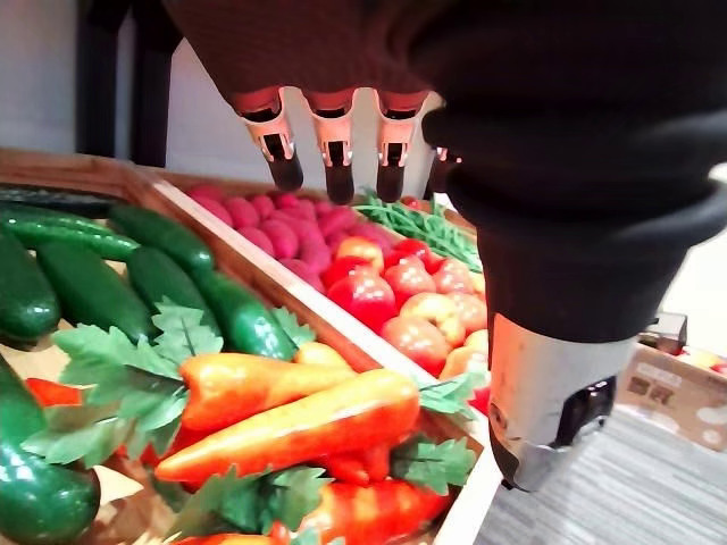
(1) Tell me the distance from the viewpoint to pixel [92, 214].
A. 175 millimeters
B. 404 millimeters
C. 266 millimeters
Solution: B
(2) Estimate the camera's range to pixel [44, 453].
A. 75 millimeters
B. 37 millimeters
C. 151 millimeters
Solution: C
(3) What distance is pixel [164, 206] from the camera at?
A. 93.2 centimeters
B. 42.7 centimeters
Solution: B
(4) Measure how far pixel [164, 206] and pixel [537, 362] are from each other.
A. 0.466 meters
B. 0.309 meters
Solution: A
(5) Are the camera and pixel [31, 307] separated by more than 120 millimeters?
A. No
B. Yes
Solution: B
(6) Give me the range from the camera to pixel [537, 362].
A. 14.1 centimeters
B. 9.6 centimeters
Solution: B
